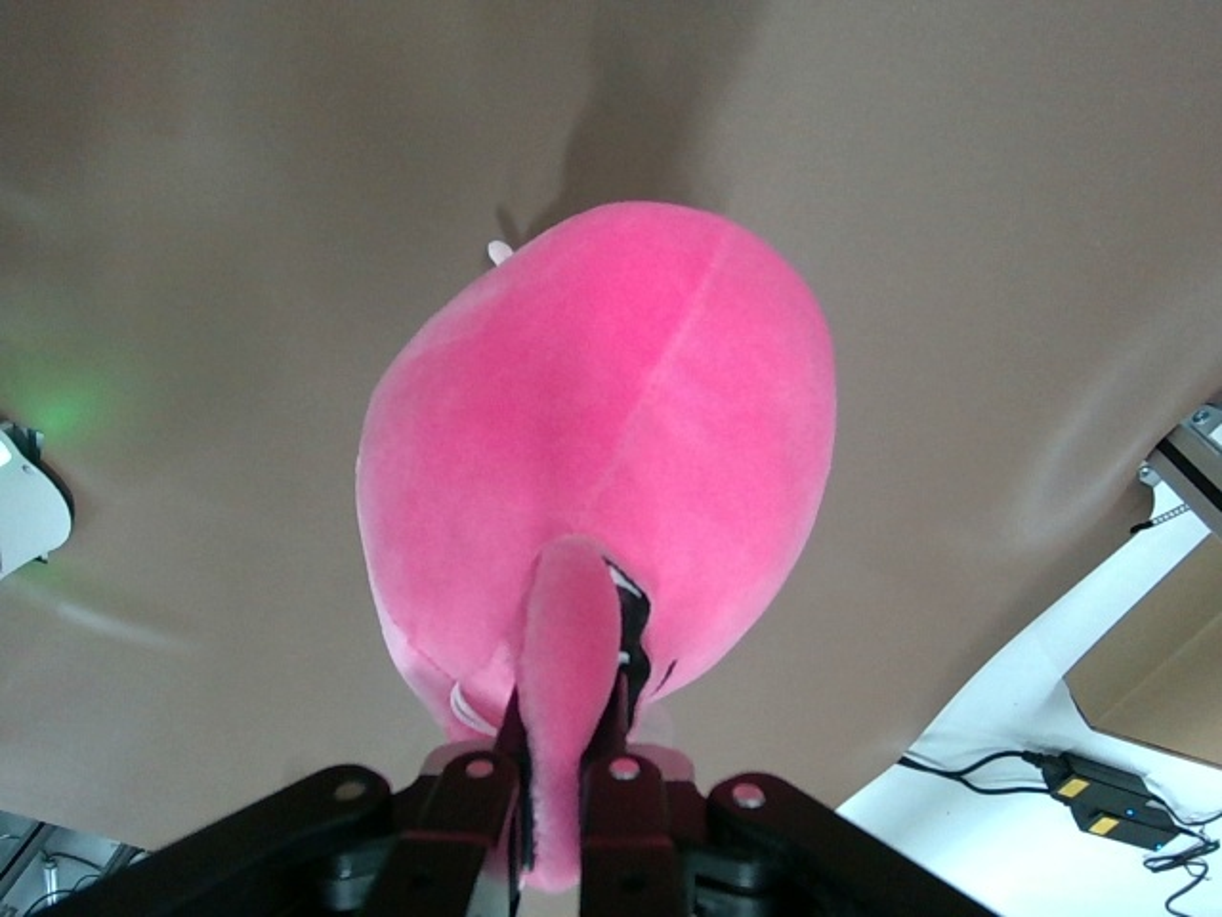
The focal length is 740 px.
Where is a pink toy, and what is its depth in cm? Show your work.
Location: (617, 400)
Opposite edges: (384, 378), (744, 630)
Span in the image = √((744 - 384)² + (630 - 378)²) = 439 px
Actual span ≈ 11.9 cm
Depth = focal length · actual span / span in the image = 740 · 11.9 / 439 = 20.1 cm
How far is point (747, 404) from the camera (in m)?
0.204
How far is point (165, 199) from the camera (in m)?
0.587
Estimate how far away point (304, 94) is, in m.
0.531
